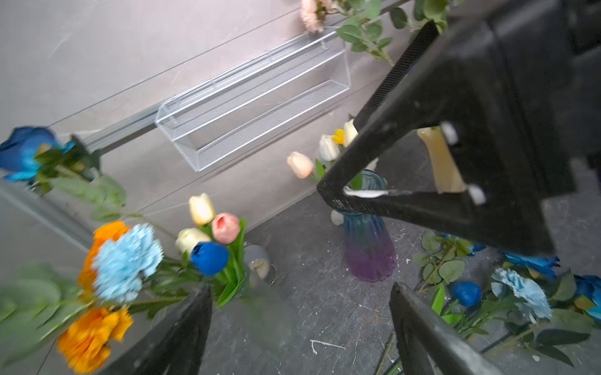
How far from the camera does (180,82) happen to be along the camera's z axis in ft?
1.645

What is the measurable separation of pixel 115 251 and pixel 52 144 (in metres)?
0.174

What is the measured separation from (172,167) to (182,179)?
4.3cm

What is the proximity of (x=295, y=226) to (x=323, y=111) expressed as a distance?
351mm

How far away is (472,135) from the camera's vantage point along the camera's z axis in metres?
0.061

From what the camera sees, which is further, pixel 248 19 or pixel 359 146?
pixel 248 19

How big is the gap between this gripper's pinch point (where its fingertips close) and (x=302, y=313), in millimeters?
423

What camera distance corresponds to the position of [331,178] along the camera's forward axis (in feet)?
0.355

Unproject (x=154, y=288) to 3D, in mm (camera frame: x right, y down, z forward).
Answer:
(-166, 116, 238)

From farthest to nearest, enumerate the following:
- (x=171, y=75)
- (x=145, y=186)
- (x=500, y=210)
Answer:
(x=145, y=186) → (x=171, y=75) → (x=500, y=210)

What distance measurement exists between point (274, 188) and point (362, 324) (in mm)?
446

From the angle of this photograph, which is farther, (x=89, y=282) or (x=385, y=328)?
(x=385, y=328)

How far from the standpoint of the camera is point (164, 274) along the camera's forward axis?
244 millimetres

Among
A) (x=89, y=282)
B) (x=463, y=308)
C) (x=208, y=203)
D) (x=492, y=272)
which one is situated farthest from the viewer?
(x=492, y=272)

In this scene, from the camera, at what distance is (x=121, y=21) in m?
0.420

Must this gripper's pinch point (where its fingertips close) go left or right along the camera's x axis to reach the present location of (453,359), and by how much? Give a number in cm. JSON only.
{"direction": "right", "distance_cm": 4.2}

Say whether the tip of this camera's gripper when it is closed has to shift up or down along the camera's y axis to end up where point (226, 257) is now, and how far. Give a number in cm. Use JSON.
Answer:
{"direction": "down", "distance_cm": 3.7}

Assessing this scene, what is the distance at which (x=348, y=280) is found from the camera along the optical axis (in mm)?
475

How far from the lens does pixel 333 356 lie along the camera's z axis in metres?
0.384

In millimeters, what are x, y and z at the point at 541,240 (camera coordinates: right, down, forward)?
(72, 17, 63)

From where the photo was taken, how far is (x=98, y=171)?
11.51 inches

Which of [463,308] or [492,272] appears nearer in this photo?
[463,308]

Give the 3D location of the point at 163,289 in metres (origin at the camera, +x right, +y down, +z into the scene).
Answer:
(-0.163, 0.124, 0.250)

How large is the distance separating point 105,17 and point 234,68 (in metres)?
0.249

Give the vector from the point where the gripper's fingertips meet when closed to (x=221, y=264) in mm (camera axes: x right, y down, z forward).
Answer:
(-92, 43, 149)

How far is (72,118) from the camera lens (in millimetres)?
459

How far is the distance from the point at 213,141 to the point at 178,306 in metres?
0.561
